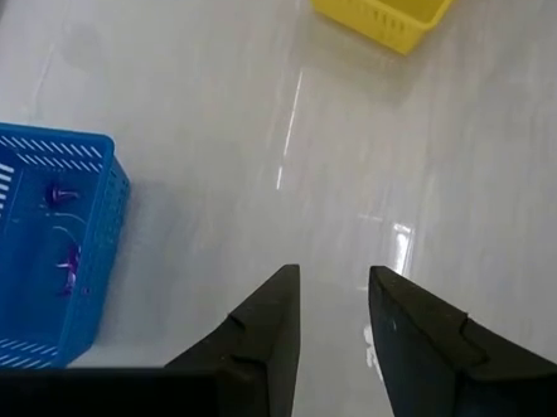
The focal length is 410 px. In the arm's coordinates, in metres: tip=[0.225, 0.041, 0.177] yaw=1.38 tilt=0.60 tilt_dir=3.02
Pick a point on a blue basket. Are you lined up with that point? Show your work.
Blue basket: at (5, 238)
Going straight down, the gripper lands at: (327, 303)
Gap right in the image ≈ -0.237 m
Gap up in the image ≈ 0.048 m
Image right, in the arm's axes = (cos(yaw), sin(yaw)) = (cos(1.38), sin(1.38)) = (0.190, 0.982)
Image up, in the arm's axes = (-sin(yaw), cos(yaw)) = (-0.982, 0.190)
Move = gap right · image right + gap up · image up = -0.237 · (0.190, 0.982) + 0.048 · (-0.982, 0.190) = (-0.092, -0.224) m
Target = tip + move = (0.225, 0.041) + (-0.092, -0.224) = (0.133, -0.183) m
Length of the move = √((-0.092)² + (-0.224)²) = 0.242 m
Lined up (within 0.02 m)? 0.242 ≥ 0.02, so no
